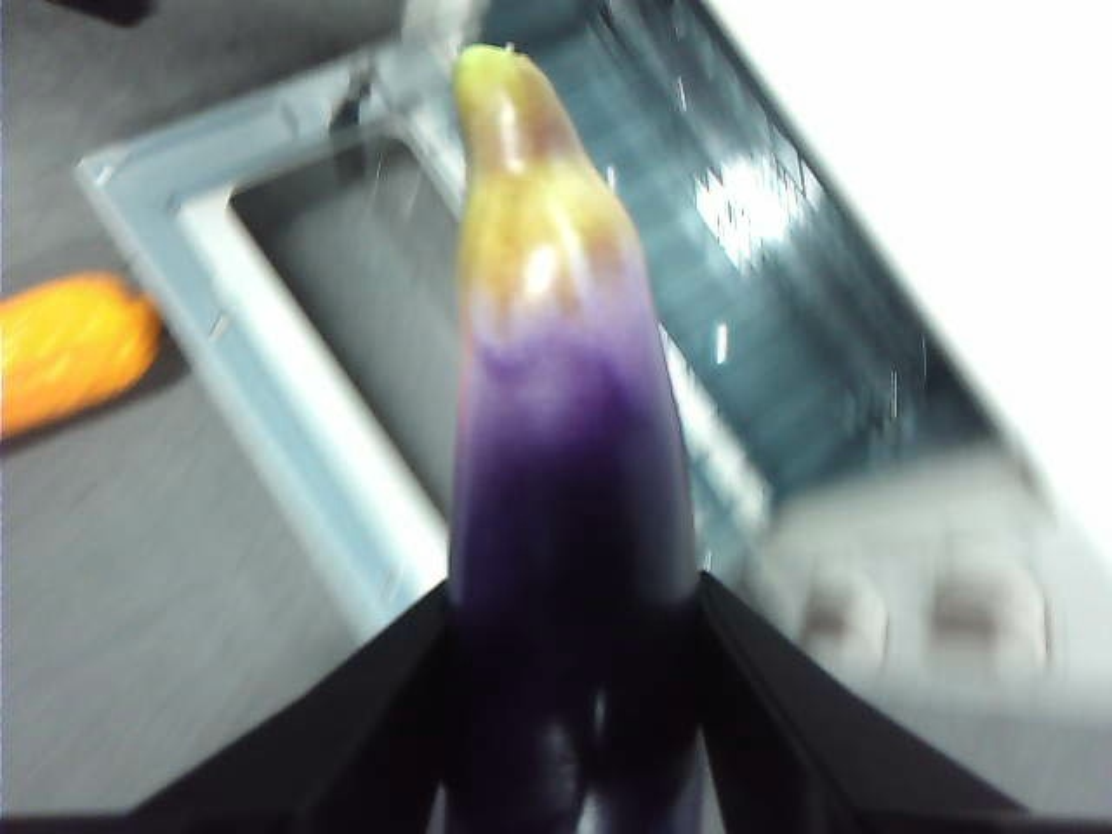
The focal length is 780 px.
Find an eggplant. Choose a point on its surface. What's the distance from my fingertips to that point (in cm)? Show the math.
Where the fingertips would meet: pixel (576, 602), depth: about 12.3 cm
Eggplant: pixel (574, 574), depth: about 8.7 cm
Forward = object depth - fingertip depth = 8.7 - 12.3 = -3.6 cm
Right of the fingertips: about 0.0 cm
Down from the fingertips: about -1.2 cm
Total distance = sqrt(forward^2 + right^2 + down^2) = sqrt((-3.6)^2 + 0.0^2 + (-1.2)^2) = 3.8 cm
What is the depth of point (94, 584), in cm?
31.1
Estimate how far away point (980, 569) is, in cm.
25.7
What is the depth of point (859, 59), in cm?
23.0
